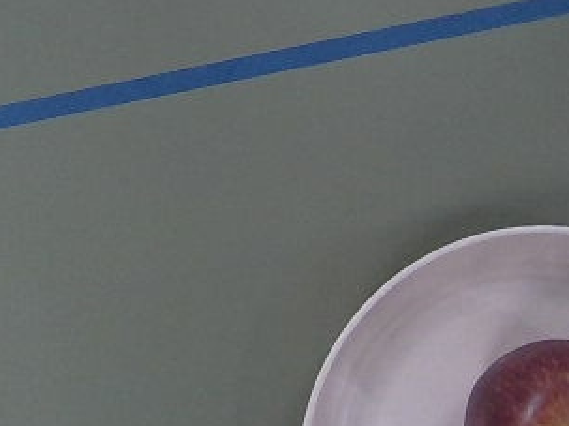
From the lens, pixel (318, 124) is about 388 mm away.
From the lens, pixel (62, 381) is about 378 mm away.
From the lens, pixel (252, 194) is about 385 mm away.
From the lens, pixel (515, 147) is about 390 mm away.
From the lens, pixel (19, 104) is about 384 mm away.
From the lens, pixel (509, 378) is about 326 mm away.
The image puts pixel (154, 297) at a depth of 381 mm.
